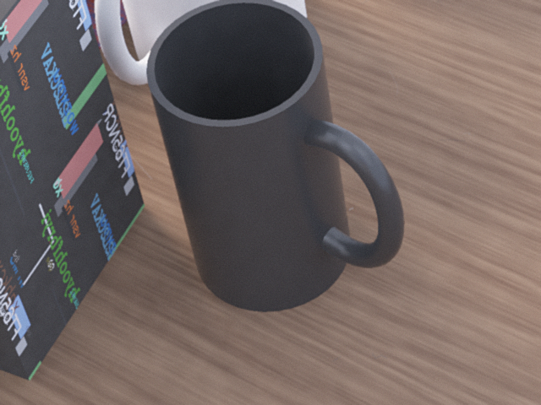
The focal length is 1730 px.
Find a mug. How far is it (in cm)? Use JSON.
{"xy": [266, 162], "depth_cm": 62.6}
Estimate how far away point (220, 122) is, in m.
0.611
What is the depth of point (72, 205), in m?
0.680
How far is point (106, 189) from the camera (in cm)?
70.3
